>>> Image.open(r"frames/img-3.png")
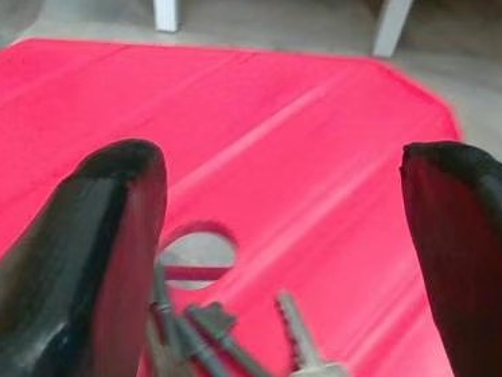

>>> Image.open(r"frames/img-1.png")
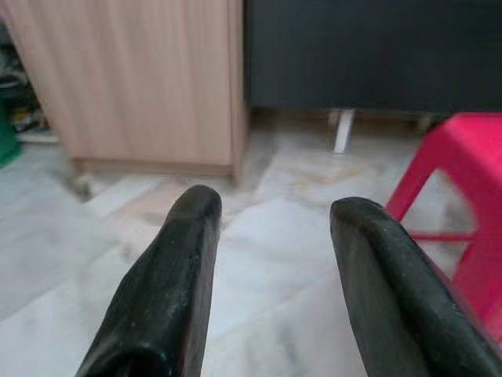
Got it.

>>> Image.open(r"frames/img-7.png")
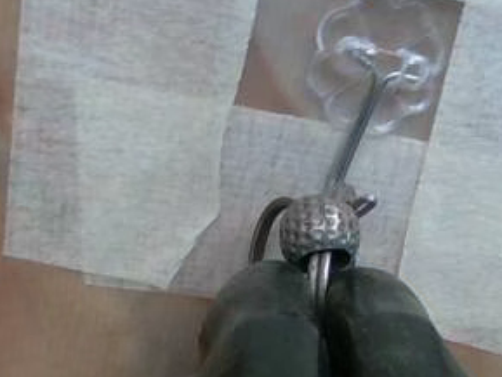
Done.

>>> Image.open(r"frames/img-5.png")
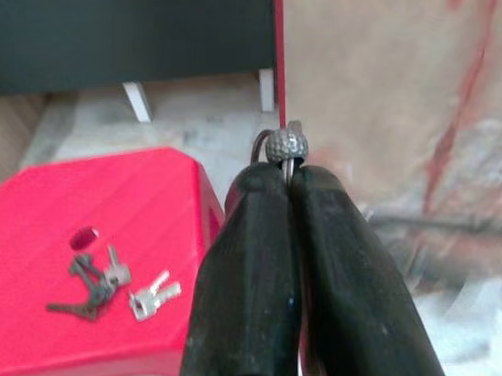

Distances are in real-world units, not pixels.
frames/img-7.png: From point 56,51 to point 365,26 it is 50 millimetres.
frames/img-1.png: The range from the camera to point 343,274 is 94 millimetres.
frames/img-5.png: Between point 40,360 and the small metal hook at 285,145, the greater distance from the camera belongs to point 40,360.
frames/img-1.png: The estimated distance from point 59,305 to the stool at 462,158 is 871 millimetres.
